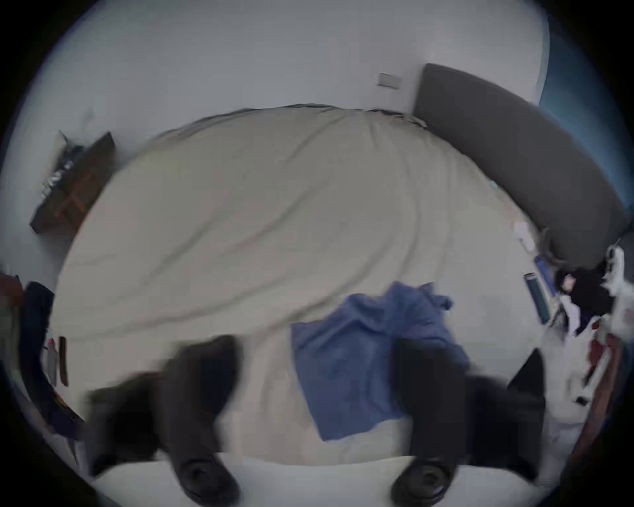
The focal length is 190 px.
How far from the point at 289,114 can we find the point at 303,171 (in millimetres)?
633

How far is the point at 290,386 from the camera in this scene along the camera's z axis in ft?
0.70

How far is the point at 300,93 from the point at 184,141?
0.76 meters

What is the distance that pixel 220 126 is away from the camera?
0.74 metres

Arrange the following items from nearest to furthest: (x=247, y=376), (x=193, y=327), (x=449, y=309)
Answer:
(x=247, y=376)
(x=193, y=327)
(x=449, y=309)

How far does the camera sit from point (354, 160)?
547 mm

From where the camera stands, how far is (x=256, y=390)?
0.21 metres

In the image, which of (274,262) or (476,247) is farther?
(476,247)

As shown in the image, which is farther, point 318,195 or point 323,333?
point 318,195

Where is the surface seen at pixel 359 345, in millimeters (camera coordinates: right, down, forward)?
(55, 119, 222)

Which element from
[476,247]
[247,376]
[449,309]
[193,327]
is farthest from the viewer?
[476,247]

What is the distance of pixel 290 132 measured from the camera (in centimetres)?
66.2

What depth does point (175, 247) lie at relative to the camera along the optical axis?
1.072 feet

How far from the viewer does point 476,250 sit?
374 millimetres

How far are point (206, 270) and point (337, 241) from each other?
0.25 m

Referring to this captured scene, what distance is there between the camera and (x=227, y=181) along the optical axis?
0.46 m

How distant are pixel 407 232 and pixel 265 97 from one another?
1.18 metres

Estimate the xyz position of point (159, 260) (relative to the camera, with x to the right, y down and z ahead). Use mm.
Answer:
(-333, 13, 306)

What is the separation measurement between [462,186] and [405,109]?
100.0cm

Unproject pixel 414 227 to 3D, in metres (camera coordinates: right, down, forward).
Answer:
(0.224, -0.062, 0.394)

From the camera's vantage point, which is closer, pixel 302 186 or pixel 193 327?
pixel 193 327

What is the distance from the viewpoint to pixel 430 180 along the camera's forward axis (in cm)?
52.9

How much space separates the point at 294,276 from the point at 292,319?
73mm
